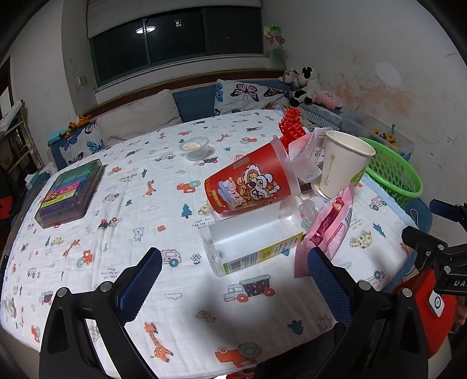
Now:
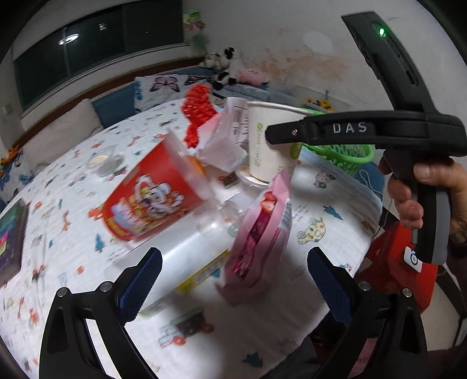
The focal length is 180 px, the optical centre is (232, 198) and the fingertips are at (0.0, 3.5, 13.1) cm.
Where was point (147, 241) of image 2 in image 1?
[235, 217]
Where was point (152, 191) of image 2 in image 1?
[258, 177]
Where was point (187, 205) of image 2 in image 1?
[279, 195]
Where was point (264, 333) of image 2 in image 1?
[311, 305]
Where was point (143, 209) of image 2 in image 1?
[246, 190]
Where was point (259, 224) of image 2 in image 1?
[329, 218]
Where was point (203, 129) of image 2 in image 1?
[292, 144]
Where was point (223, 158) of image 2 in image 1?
[303, 172]
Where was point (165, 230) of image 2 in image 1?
[252, 211]
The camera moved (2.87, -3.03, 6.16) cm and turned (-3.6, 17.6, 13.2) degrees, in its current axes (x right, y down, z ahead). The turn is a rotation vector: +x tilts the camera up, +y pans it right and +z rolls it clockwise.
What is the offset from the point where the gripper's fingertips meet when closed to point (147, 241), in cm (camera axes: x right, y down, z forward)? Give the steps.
In image 1: (235, 217)
Lens distortion: too large to triangulate
Depth: about 15.7 cm
Right of the camera: about -8.2 cm
Down from the camera: about 4.2 cm
Offset = (right, down, depth) - fingertips = (-8.2, 4.2, 15.7) - (0.0, 3.5, 13.1) = (-8.2, 0.7, 2.6) cm
Between the fingers? no
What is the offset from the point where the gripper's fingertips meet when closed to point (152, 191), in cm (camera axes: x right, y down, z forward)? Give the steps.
In image 1: (258, 177)
Lens distortion: too large to triangulate
Depth: about 14.6 cm
Right of the camera: about -7.0 cm
Down from the camera: about -0.6 cm
Offset = (right, down, depth) - fingertips = (-7.0, -0.6, 14.6) - (0.0, 3.5, 13.1) = (-7.0, -4.1, 1.5) cm
Between the fingers? no
